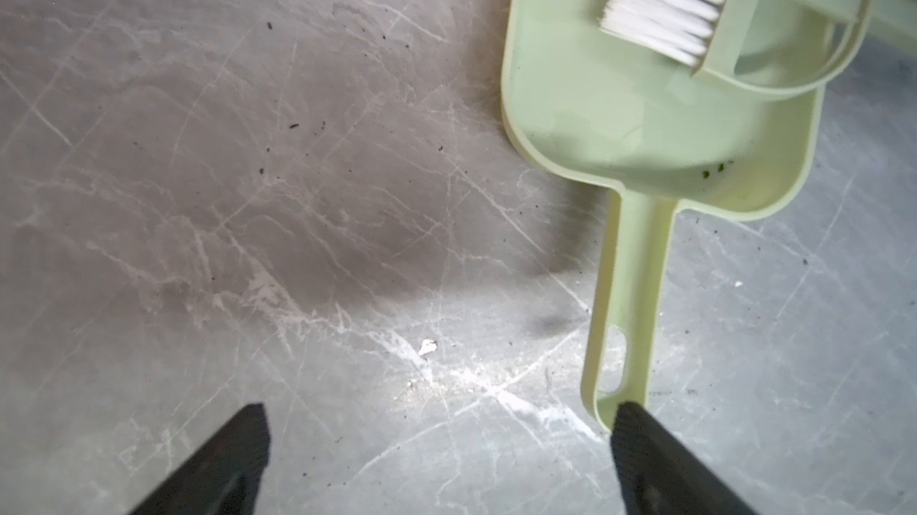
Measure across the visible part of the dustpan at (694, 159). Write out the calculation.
Actual span ≈ 11.2 cm
Opposite edges: (508, 135), (806, 174)
Span in the image = √((806 - 508)² + (174 - 135)²) = 301 px
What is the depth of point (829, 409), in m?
0.176
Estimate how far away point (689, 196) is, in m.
0.167
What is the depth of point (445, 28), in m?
0.158
